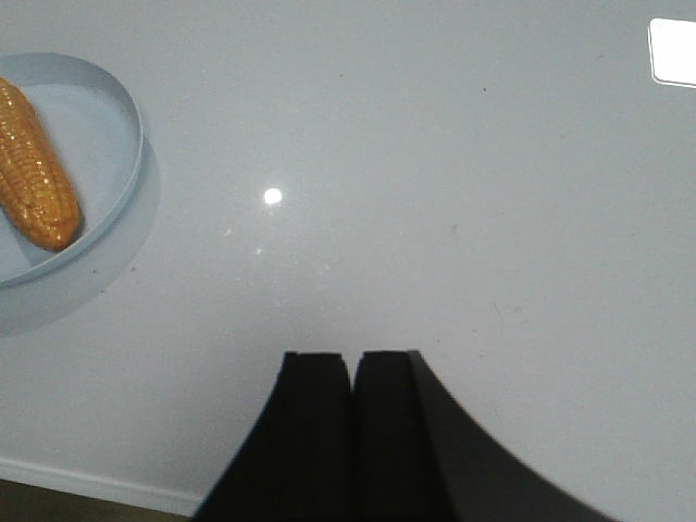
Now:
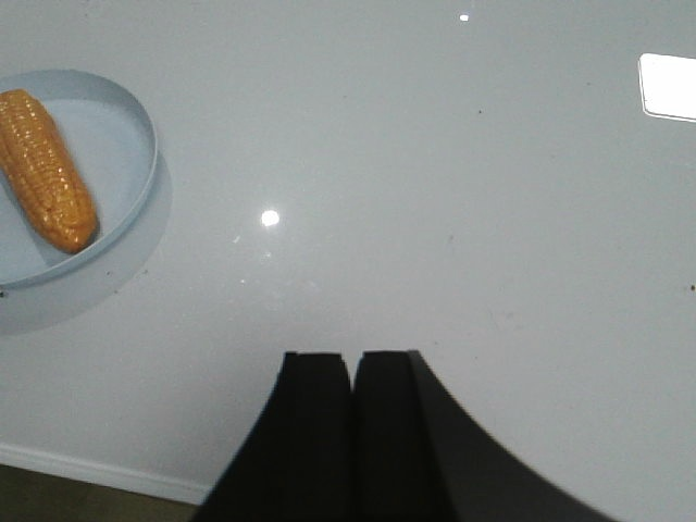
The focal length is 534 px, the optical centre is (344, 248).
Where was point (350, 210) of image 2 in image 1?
[348, 199]
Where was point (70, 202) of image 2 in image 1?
[50, 198]
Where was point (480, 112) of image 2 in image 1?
[484, 90]
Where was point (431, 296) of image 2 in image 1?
[434, 289]
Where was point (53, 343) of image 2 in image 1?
[39, 346]
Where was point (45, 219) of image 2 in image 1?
[24, 216]
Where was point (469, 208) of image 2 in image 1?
[473, 194]
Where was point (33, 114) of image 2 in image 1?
[10, 103]
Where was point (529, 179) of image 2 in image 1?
[537, 162]
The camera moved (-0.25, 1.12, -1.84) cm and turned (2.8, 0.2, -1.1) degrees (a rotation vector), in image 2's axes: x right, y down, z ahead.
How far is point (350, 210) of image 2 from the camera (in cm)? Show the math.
In image 1: (348, 199)
Lens distortion: small
Without the rotation = (348, 199) rotated by (-2.8, -0.2, 1.1) degrees = (347, 225)
Parallax in y = 225 − 210 = 15 px
Pixels from centre = 225 − 248 = -23 px
Depth = (focal length × move down − pixels from centre × move ahead) / parallax = (534 × 1.12 − (-23) × (-1.84)) / 15 = (598.08 − 42.32) / 15 = 555.76 / 15 = 37.1 cm
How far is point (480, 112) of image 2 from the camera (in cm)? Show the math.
In image 1: (484, 90)
Lens distortion: small
Without the rotation = (484, 90) rotated by (-2.8, -0.2, 1.1) degrees = (483, 121)
Parallax in y = 121 − 112 = 9 px, too small to triangulate
Depth by eye ≈ 41.3 cm
